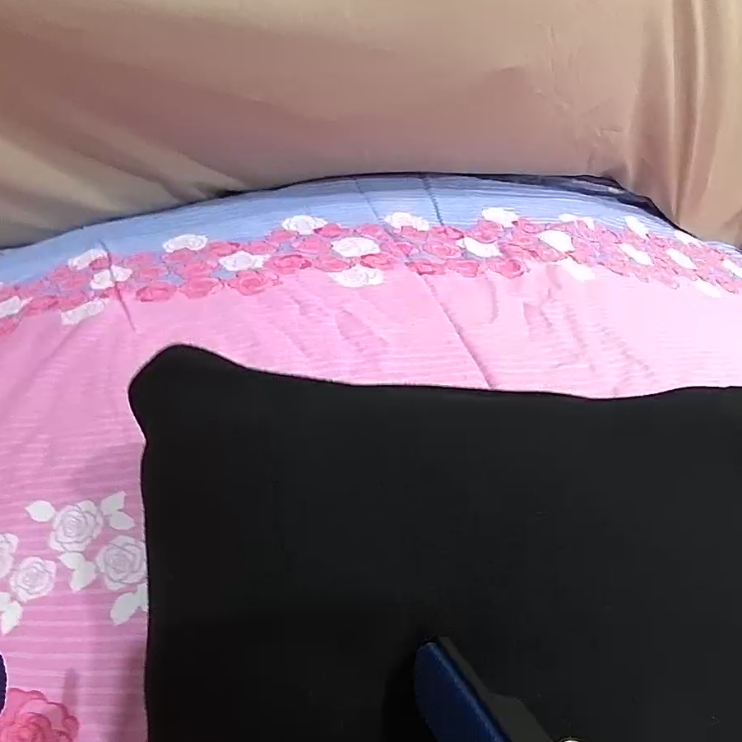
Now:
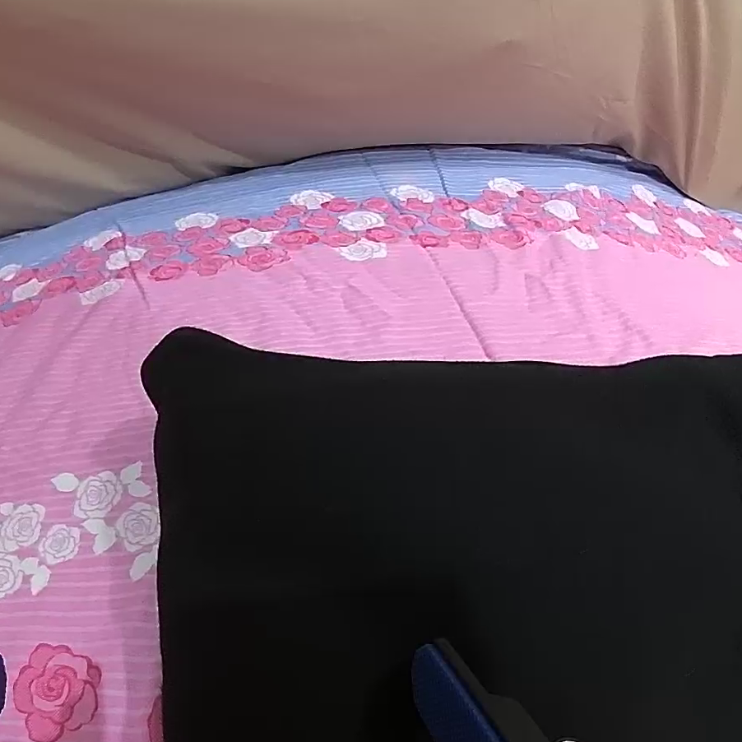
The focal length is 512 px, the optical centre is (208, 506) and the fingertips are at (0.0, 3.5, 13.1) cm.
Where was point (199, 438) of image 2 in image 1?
[191, 458]
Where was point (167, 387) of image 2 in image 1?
[155, 408]
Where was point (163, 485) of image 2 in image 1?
[150, 513]
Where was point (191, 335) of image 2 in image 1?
[183, 352]
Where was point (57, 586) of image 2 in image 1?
[30, 625]
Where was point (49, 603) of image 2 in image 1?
[21, 643]
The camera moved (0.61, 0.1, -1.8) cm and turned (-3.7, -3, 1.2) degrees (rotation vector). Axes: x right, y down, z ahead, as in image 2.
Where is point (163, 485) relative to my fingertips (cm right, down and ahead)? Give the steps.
Match in image 1: (150, 513)
Lens distortion: small
Without the rotation = (150, 513) rotated by (3.7, 3, -1.2) degrees = (177, 481)
Parallax in x = 177 − 163 = 14 px
Pixels from centre = 177 − 208 = -31 px
Depth = (focal length × move right − pixels from centre × move ahead) / parallax = (512 × 0.61 − (-31) × (-1.8)) / 14 = (312.32 − 55.8) / 14 = 256.52 / 14 = 18.3 cm
Right of the camera = (x − centre x) × depth / focal length = (163 − 208) × 18.3 / 512 = -1.6 cm
Down from the camera = (y − centre y) × depth / focal length = (485 − 506) × 18.3 / 512 = -0.8 cm
From the fingertips = (right, down, depth) − fingertips = (-1.6, -0.8, 18.3) − (0.0, 3.5, 13.1) = (-1.6, -4.3, 5.2) cm
Would the fingertips close on that exact spot? no
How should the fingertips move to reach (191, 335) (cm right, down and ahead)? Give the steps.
Match in image 1: (183, 352)
Lens distortion: too large to triangulate
Depth ≈ 19.9 cm
Right of the camera ≈ -0.7 cm
Down from the camera ≈ -6.9 cm
From the fingertips = (right, down, depth) − fingertips = (-0.7, -6.9, 19.9) − (0.0, 3.5, 13.1) = (-0.7, -10.4, 6.8) cm
Would the fingertips close on that exact spot? no
